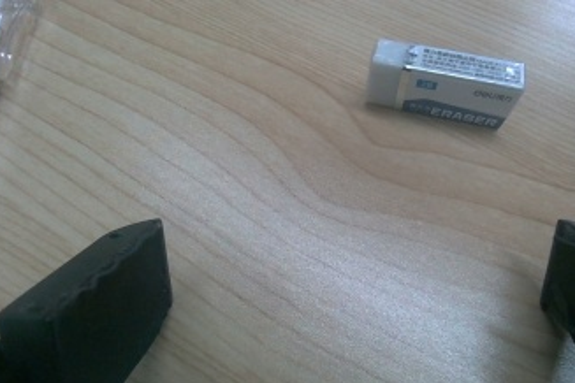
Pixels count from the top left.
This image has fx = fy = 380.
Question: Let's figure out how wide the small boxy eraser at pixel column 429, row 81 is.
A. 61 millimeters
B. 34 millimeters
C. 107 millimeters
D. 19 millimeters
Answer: D. 19 millimeters

